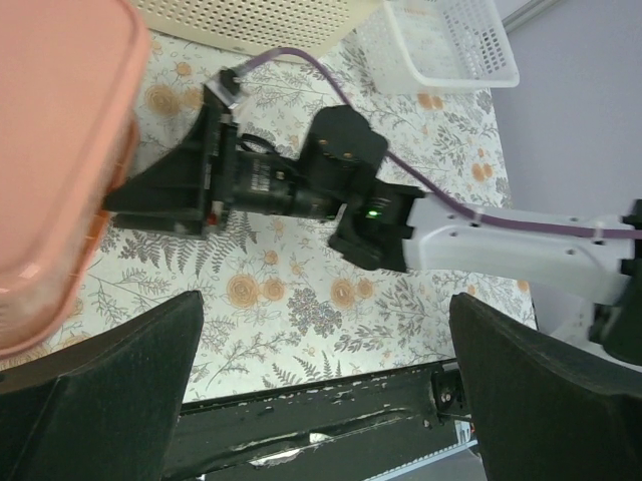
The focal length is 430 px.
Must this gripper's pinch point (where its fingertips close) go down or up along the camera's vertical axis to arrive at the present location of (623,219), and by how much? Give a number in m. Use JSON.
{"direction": "up", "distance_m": 0.037}

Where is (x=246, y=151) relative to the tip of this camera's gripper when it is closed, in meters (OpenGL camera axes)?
(-0.070, 0.101, -0.245)

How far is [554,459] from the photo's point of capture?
0.08 m

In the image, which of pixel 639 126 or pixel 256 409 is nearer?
pixel 256 409

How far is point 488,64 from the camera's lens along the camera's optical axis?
0.85 m

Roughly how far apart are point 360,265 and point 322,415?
0.22 m

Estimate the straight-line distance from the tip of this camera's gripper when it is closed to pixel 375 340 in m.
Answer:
0.47

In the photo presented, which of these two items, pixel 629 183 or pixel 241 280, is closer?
pixel 241 280

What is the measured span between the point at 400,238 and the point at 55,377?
332mm

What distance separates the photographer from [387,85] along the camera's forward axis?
0.70 metres

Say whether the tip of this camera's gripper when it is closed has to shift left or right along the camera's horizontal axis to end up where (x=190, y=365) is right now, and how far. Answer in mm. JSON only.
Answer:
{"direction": "left", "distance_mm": 44}

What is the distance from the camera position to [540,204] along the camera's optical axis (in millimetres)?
936

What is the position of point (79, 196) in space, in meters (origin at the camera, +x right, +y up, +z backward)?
(-0.133, 0.024, -0.240)

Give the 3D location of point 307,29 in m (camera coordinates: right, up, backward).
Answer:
(-0.017, 0.269, -0.551)

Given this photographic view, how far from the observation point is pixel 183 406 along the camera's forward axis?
44.2 centimetres

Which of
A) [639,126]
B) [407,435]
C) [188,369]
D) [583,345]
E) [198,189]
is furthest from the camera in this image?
[639,126]

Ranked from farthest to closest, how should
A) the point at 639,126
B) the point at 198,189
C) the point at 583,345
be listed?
the point at 639,126
the point at 583,345
the point at 198,189

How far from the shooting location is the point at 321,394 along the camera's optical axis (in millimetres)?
530

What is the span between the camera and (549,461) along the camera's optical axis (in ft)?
0.27

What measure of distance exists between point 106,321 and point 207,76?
317 mm

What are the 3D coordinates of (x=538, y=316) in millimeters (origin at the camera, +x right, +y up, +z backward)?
(471, -164, -916)

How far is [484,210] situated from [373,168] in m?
0.11

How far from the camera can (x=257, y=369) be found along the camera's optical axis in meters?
0.49

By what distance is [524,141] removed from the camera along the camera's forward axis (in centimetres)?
97.3

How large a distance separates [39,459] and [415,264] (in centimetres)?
35.9

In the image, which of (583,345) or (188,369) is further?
(583,345)

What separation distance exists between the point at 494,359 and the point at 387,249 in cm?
29.1
